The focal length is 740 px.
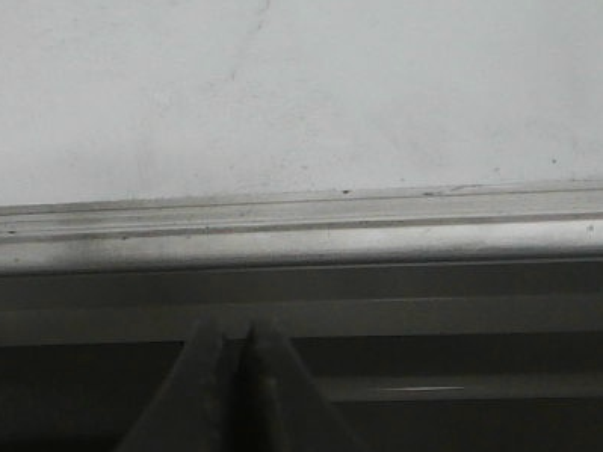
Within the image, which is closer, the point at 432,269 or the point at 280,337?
the point at 280,337

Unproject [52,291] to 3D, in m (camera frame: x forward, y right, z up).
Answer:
(0.207, -0.070, -0.018)

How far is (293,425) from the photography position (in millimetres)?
85

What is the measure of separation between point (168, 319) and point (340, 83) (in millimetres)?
82

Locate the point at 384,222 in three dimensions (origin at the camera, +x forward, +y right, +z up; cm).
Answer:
(20.9, 2.3, 0.1)

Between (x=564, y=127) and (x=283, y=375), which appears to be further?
(x=564, y=127)

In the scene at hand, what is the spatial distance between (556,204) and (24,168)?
0.149m

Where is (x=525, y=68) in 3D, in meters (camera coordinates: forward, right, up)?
(0.209, 0.061, 0.043)

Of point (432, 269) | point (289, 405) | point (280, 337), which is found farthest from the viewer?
point (432, 269)

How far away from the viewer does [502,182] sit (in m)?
0.209

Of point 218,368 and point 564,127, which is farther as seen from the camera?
point 564,127

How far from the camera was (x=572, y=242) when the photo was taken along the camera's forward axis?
8.13 inches

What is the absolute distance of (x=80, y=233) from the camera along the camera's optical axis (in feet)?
0.687

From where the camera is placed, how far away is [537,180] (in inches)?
8.22

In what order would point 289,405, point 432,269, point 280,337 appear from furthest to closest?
point 432,269 → point 280,337 → point 289,405

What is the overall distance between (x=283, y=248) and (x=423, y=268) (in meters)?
0.038

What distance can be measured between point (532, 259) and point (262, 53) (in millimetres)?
93

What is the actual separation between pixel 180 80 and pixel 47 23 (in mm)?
44

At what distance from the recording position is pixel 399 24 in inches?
8.28

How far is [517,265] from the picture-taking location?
0.207m

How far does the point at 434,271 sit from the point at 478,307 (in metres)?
0.016

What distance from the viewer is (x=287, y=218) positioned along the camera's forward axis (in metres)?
0.209

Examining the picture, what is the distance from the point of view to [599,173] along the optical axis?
8.21 inches
